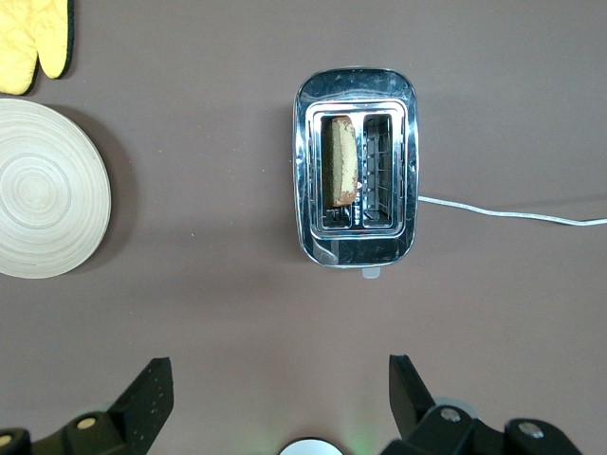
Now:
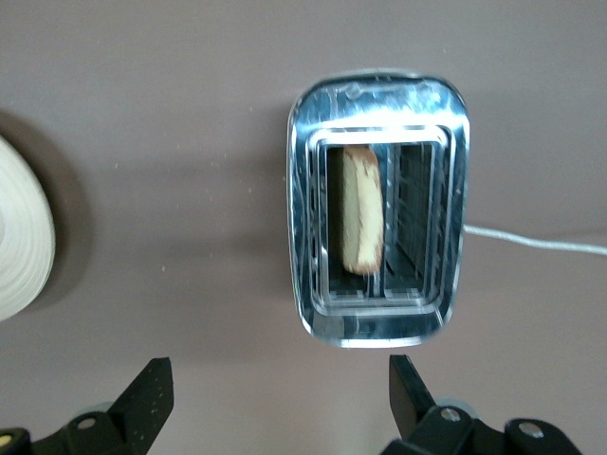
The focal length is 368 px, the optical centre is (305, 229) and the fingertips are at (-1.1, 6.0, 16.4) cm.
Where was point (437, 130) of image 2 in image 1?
[395, 104]
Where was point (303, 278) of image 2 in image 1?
[304, 211]
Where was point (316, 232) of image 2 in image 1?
[313, 179]
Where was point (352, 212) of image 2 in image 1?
[338, 159]
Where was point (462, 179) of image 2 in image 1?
[414, 138]
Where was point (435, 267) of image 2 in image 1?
[400, 205]
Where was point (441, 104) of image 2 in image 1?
[396, 87]
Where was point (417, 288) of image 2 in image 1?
[388, 223]
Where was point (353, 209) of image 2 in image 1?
[338, 155]
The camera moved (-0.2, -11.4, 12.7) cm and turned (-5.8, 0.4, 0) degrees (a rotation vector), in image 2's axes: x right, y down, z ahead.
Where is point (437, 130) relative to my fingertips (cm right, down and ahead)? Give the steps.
In image 1: (395, 104)
Lens distortion: small
With the camera's turn undone = (395, 104) rotated by (5.8, -0.4, 0) degrees = (396, 61)
Parallax in y = 61 - 130 = -69 px
Pixels from centre = 61 - 229 = -168 px
Depth = (focal length * move down - pixels from centre * move ahead) / parallax = (368 * (-11.4) - (-168) * 12.7) / (-69) = (-4195.2 - (-2133.6)) / (-69) = -2061.6 / (-69) = 29.9 cm
Right of the camera = (x - centre x) * depth / focal length = (437 - 305) * 29.9 / 368 = 10.7 cm
Down from the camera = (y - centre y) * depth / focal length = (130 - 229) * 29.9 / 368 = -8.0 cm
From the fingertips = (right, down, depth) - fingertips = (10.7, -8.0, 29.9) - (-1.1, 6.0, 16.4) = (11.8, -14.0, 13.5) cm
If I closed now, would that point be between the fingertips? no
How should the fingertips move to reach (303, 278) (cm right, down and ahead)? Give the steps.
In image 1: (304, 211)
Lens distortion: small
With the camera's turn undone = (304, 211) rotated by (5.8, -0.4, 0) degrees = (301, 173)
Parallax in y = 173 - 278 = -105 px
Pixels from centre = 173 - 229 = -56 px
Depth = (focal length * move down - pixels from centre * move ahead) / parallax = (368 * (-11.4) - (-56) * 12.7) / (-105) = (-4195.2 - (-711.2)) / (-105) = -3484 / (-105) = 33.2 cm
Right of the camera = (x - centre x) * depth / focal length = (303 - 305) * 33.2 / 368 = -0.2 cm
Down from the camera = (y - centre y) * depth / focal length = (278 - 229) * 33.2 / 368 = 4.4 cm
From the fingertips = (right, down, depth) - fingertips = (-0.2, 4.4, 33.2) - (-1.1, 6.0, 16.4) = (0.9, -1.6, 16.8) cm
If I closed now, would that point be between the fingertips? no
